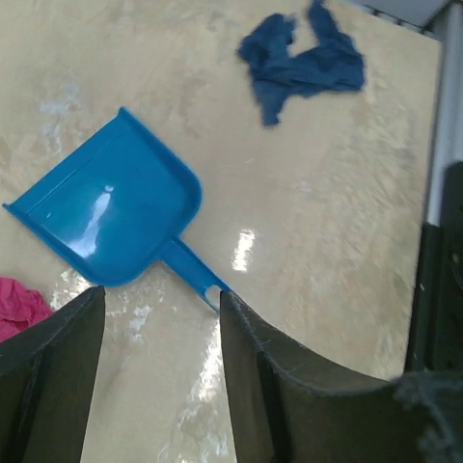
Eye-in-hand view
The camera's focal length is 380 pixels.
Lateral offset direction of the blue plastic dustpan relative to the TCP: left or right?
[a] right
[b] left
[b]
